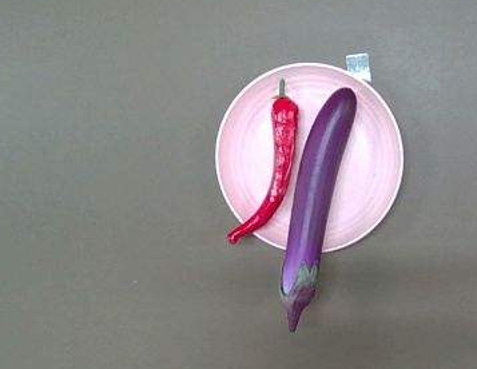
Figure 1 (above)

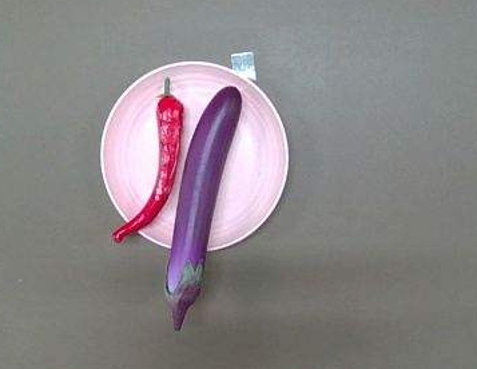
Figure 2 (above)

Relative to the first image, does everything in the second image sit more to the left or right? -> left
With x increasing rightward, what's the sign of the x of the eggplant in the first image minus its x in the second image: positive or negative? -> positive
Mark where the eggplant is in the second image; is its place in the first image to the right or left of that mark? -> right
